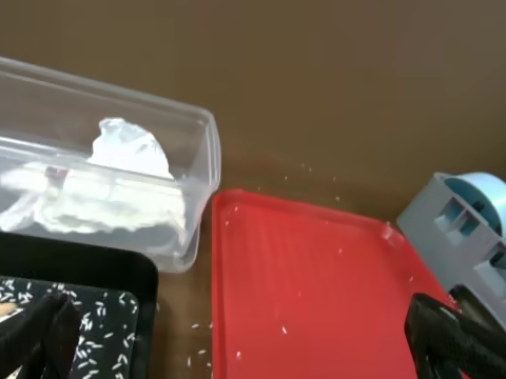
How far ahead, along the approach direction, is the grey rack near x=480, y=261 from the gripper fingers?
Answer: Around 26.5 cm.
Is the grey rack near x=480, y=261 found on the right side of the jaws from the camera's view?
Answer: Yes.
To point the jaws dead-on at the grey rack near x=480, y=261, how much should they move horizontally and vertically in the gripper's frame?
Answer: 29.1 cm to the right and 19.0 cm down.
